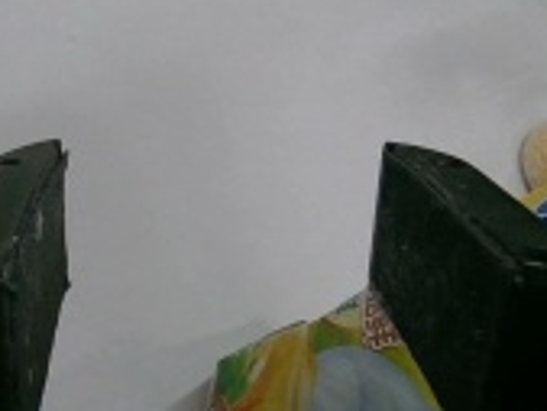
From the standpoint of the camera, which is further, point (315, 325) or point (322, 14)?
point (322, 14)

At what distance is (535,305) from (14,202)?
0.199 feet

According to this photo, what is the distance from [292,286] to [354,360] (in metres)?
0.099

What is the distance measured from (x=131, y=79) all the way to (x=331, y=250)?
0.095 m

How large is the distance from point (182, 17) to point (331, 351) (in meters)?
0.164

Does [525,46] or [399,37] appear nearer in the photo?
[399,37]

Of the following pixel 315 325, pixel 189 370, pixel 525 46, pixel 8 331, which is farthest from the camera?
pixel 525 46

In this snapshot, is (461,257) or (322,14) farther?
(322,14)

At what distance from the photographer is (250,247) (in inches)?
9.46

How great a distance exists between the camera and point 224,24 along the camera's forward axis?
28.2 centimetres

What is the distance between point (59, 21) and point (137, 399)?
5.13 inches

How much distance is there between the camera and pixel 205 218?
23.4 centimetres

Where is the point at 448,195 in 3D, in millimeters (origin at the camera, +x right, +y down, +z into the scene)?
(21, -1, 91)

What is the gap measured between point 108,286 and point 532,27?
32.1 cm

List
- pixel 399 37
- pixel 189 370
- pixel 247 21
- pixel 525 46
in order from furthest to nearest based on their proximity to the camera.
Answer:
pixel 525 46 → pixel 399 37 → pixel 247 21 → pixel 189 370

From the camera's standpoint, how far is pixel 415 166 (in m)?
0.099

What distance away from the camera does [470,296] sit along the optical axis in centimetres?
8.4

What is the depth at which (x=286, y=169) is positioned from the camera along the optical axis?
0.266 metres

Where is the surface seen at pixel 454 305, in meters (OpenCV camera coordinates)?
(0.021, 0.012, 0.088)

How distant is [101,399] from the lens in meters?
0.187

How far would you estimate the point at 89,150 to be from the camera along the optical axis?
219mm

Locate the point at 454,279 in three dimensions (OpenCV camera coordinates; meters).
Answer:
(0.021, 0.009, 0.088)

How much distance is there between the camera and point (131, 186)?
8.76 inches
